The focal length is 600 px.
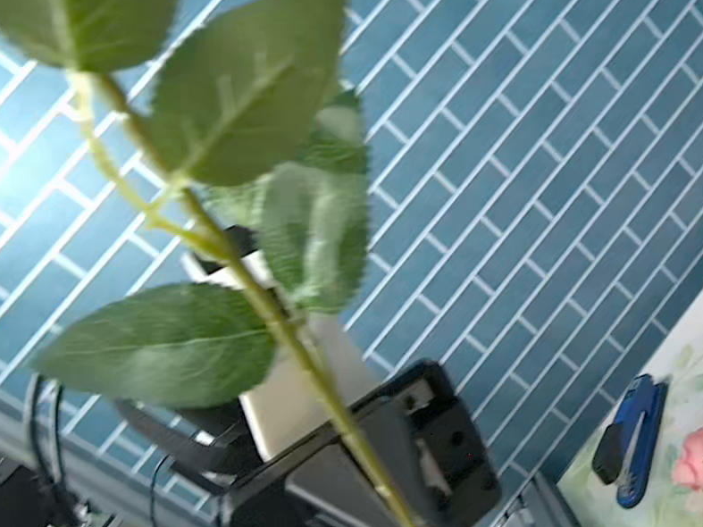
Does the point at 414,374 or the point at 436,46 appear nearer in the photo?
the point at 414,374

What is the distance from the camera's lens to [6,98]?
78.8 cm

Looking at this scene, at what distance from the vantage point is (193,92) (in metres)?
0.14

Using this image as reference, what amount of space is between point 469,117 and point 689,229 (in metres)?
0.35

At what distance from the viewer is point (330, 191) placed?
6.12 inches

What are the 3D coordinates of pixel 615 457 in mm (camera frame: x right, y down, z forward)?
(286, 205, 618)

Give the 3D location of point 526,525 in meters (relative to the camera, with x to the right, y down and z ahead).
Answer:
(0.227, 0.328, 0.773)

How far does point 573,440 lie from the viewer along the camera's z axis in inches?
32.47

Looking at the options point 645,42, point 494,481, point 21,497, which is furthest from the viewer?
point 21,497

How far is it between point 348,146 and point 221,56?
0.112 feet

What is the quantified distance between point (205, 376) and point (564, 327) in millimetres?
717

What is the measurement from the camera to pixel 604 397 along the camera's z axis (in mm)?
816

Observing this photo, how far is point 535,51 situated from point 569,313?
1.107 ft

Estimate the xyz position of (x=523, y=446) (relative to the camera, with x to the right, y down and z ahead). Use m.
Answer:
(0.239, 0.245, 0.828)

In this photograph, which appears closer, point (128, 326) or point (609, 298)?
point (128, 326)

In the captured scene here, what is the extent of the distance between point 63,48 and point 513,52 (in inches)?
28.61

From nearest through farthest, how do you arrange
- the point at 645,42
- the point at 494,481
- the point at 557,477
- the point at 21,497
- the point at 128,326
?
the point at 128,326, the point at 494,481, the point at 645,42, the point at 557,477, the point at 21,497

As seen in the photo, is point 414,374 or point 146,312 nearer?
point 146,312

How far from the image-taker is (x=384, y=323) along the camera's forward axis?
2.663ft

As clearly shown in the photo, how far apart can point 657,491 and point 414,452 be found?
50.3 centimetres

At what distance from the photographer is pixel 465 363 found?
2.672 feet

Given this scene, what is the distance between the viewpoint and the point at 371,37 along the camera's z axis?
2.519 feet

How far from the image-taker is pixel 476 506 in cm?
25.2
